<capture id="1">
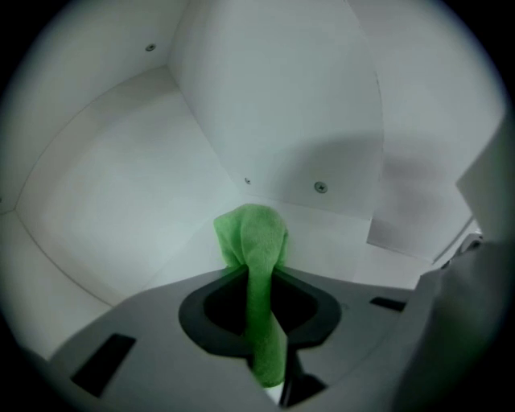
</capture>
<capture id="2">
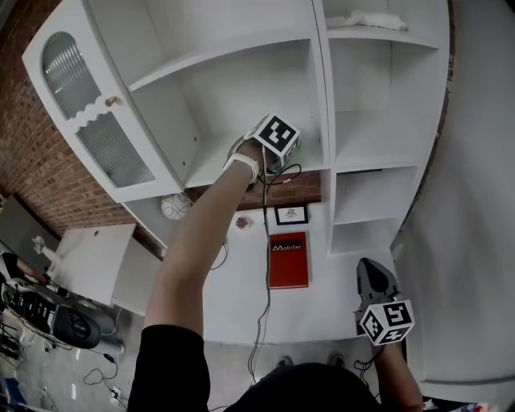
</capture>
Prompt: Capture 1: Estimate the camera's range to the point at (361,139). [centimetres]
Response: Depth: 6.8 cm.

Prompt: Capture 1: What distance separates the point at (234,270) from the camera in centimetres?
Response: It's 8.7 cm away.

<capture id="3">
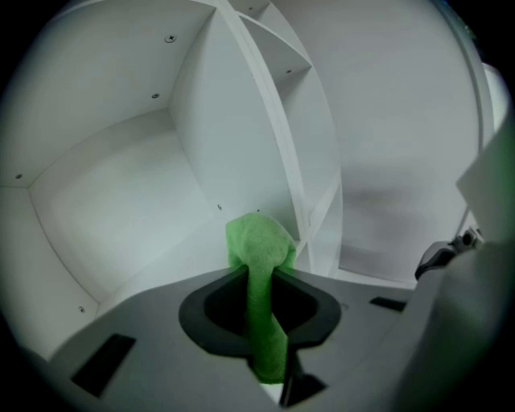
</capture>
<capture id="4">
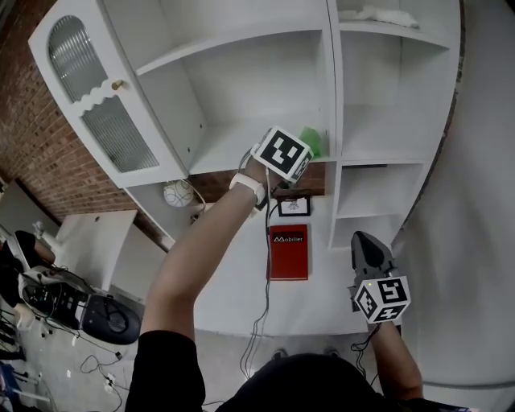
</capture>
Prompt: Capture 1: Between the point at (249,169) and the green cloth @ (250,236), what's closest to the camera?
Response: The closer one is the green cloth @ (250,236).

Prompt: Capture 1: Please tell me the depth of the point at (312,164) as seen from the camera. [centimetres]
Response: Somewhere near 11.3 cm.

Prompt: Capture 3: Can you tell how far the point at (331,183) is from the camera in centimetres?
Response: Approximately 24.1 cm.

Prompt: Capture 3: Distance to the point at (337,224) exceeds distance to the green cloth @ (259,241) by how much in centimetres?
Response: 28.6 cm behind.

